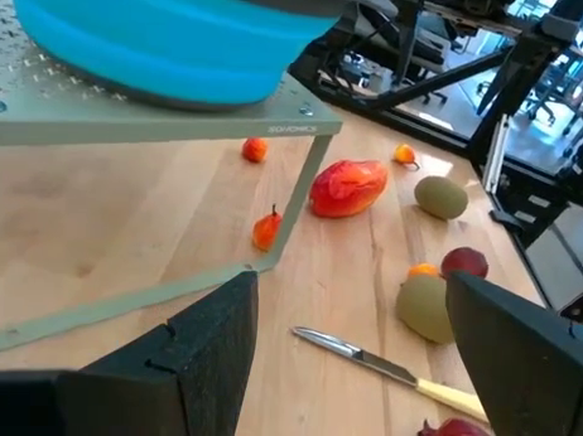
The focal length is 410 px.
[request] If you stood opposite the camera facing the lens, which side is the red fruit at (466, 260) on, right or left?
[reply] Left
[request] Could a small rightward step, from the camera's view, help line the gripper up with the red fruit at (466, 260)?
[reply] Yes
